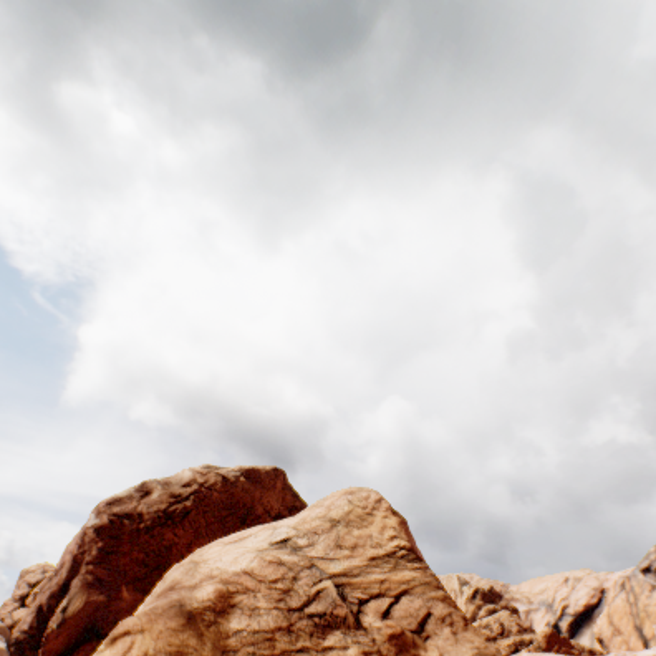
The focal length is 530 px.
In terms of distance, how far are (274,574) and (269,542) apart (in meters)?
5.83

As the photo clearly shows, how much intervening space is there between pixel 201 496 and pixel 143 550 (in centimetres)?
769

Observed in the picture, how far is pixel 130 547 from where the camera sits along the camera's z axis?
45.0m

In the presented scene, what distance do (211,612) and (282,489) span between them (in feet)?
109

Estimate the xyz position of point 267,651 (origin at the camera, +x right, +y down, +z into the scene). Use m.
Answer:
(-2.93, 15.79, 23.57)

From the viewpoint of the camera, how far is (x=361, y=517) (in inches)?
1409

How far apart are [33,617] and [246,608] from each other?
29163 mm

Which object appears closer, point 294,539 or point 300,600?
point 300,600

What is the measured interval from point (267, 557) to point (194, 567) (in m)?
4.47

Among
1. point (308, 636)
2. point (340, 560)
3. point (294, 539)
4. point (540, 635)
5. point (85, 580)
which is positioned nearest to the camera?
point (308, 636)

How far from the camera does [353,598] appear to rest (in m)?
27.5

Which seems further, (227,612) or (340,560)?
(340,560)

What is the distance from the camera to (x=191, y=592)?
27.9 metres

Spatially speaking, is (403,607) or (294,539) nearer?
(403,607)

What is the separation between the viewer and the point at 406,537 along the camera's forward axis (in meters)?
34.3

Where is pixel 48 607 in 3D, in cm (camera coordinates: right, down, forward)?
(-2402, 2432, 4259)

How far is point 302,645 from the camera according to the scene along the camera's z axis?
23.8 meters

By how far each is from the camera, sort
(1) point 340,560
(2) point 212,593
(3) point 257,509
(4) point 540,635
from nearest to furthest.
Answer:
(2) point 212,593 → (1) point 340,560 → (3) point 257,509 → (4) point 540,635

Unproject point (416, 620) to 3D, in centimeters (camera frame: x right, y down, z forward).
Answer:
(498, 1665, 2770)

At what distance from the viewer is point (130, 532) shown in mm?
45911

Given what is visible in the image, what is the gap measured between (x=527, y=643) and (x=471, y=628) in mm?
48155

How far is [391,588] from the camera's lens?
29328 millimetres

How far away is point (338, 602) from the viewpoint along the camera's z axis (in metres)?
26.8
